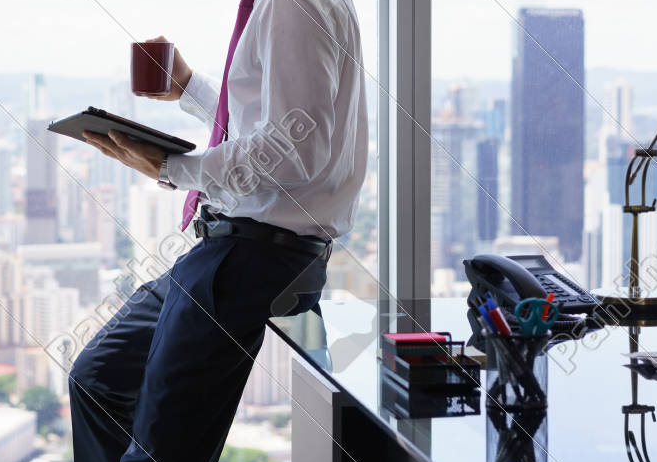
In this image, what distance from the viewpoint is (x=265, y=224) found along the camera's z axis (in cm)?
211

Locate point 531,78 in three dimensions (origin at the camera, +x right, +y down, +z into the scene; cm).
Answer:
(56, -43, 290)

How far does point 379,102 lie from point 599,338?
3.98 ft

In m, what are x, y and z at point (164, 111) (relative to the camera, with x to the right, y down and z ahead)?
(-0.42, -0.31, 2.59)

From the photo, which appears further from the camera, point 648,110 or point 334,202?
point 648,110

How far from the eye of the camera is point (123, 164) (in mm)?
2475

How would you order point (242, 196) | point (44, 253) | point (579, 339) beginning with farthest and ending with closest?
point (44, 253)
point (242, 196)
point (579, 339)

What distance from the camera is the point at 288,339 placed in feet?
5.95

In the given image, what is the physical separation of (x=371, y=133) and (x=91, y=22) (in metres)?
0.84

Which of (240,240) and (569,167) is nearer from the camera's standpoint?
(240,240)

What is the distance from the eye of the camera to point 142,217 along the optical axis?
2612 millimetres

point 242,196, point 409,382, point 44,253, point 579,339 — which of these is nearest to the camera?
point 409,382

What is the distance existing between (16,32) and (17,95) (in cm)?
16

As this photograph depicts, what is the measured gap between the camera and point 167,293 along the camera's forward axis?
86.4 inches

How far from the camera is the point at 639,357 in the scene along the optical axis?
1.63m

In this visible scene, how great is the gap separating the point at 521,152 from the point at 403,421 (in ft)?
5.81

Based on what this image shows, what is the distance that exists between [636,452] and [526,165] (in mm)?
1830

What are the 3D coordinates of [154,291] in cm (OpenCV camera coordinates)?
(-40, 14, 233)

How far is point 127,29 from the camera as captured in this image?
101 inches

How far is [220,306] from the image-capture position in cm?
203

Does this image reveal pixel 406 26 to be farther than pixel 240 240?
Yes

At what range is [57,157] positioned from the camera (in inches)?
101

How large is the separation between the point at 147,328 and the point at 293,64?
2.26 feet
